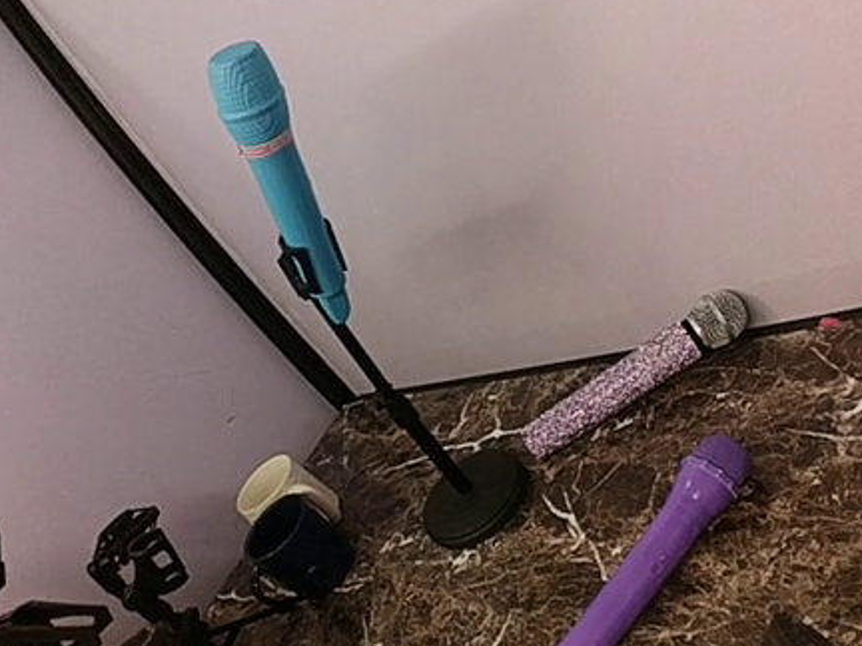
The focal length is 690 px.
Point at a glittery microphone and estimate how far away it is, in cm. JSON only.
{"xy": [715, 323], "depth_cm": 58.9}
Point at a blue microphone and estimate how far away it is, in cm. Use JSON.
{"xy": [248, 94], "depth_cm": 38.9}
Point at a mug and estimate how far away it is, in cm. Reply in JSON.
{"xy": [280, 479], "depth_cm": 76.4}
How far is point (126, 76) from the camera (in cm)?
77.2
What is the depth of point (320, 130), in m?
0.695
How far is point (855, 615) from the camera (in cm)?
34.4
